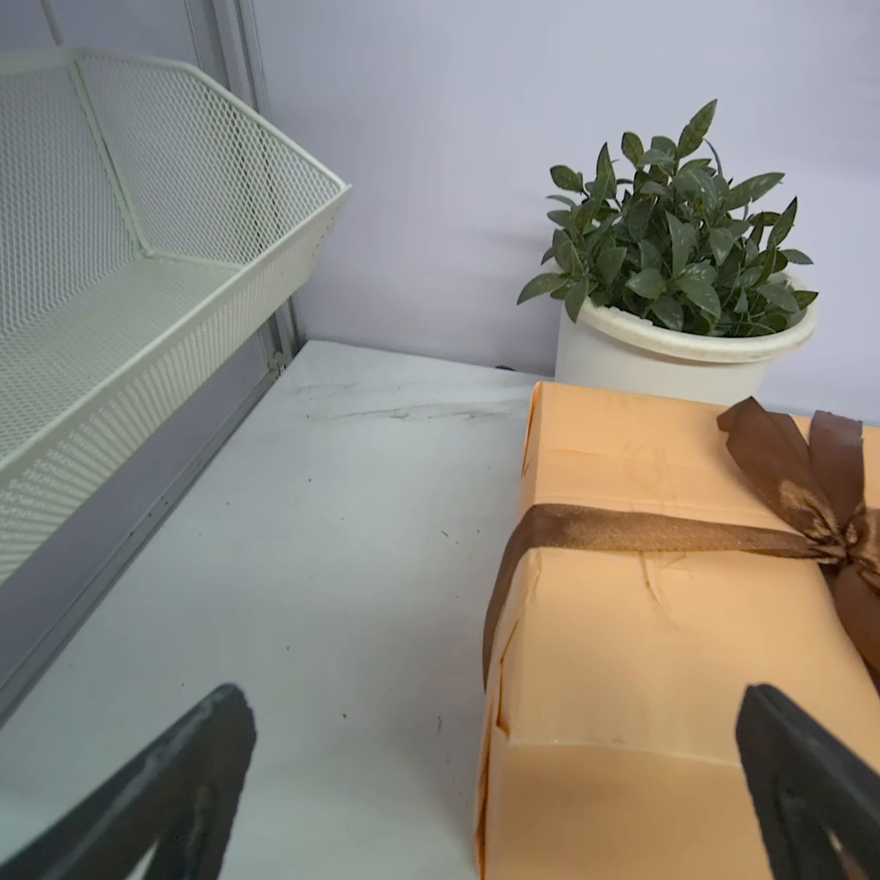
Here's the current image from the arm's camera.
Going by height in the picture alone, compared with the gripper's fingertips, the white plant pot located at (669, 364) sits higher.
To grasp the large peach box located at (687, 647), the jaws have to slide right.
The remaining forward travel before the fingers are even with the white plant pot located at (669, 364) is 19.7 centimeters.
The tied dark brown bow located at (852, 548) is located 13.5 centimeters from the end effector's fingertips.
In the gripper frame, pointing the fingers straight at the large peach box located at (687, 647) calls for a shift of 5.3 centimeters right and 2.6 centimeters down.
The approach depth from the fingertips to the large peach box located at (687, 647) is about 3.8 centimeters.
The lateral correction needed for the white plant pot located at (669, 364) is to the right.
